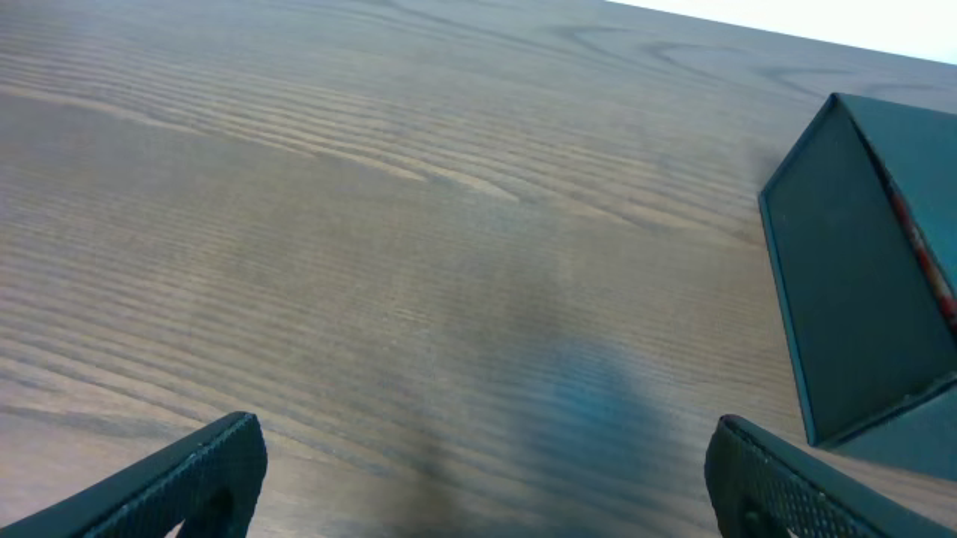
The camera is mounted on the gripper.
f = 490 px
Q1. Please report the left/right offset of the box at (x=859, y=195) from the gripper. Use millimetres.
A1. right by 184

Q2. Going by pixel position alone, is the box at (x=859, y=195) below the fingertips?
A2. no

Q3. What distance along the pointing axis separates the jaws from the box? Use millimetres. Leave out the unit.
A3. 156

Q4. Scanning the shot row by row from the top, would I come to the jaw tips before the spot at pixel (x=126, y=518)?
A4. yes

